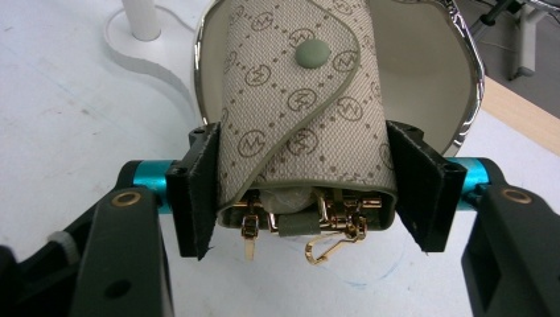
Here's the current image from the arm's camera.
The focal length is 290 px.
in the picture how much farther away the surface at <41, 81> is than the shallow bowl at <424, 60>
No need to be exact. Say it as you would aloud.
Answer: sixty-seven millimetres
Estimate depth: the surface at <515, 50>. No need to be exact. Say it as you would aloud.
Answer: one thousand two hundred seventy-three millimetres
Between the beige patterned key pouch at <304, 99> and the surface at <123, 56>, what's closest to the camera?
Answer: the beige patterned key pouch at <304, 99>
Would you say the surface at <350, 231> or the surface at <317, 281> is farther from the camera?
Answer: the surface at <317, 281>
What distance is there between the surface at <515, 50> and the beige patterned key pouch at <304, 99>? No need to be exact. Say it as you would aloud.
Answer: one thousand six hundred forty-six millimetres
